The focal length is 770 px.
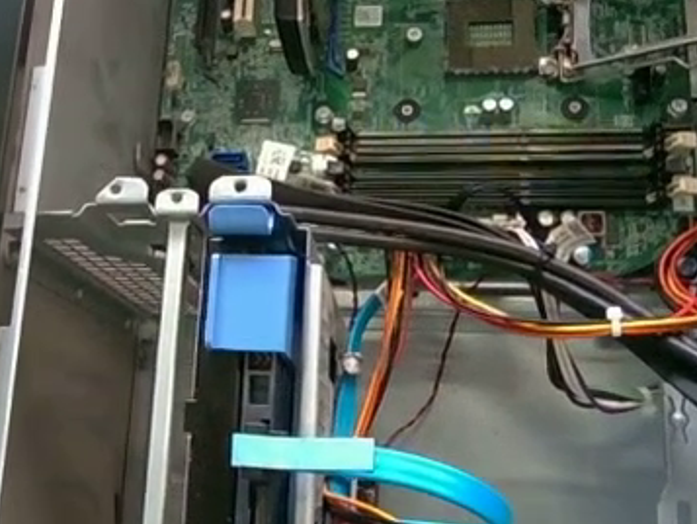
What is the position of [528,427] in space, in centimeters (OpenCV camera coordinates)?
(7.8, 7.3, 34.5)

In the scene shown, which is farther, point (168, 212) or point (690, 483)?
point (690, 483)

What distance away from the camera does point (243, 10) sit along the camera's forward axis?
0.379 meters

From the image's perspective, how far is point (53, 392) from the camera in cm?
26.9

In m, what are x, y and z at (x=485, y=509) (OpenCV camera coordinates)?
(0.032, 0.059, 0.185)

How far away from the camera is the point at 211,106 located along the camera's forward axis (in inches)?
14.96

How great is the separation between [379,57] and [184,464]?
0.794 ft

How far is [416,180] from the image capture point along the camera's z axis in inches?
14.04

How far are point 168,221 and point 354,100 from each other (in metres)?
0.177

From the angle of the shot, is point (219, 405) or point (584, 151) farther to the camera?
point (584, 151)

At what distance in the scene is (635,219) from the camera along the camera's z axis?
0.350 m

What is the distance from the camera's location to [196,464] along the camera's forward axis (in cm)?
19.8

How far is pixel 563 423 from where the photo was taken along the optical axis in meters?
0.344

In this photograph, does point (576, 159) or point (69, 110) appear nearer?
point (69, 110)

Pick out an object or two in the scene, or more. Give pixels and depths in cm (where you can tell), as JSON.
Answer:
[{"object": "blue data cable", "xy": [428, 483]}, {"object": "disk", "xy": [250, 325], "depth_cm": 20.3}]

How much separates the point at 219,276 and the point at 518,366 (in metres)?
0.188

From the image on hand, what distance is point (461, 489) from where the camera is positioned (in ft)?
0.598

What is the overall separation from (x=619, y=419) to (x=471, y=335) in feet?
0.237
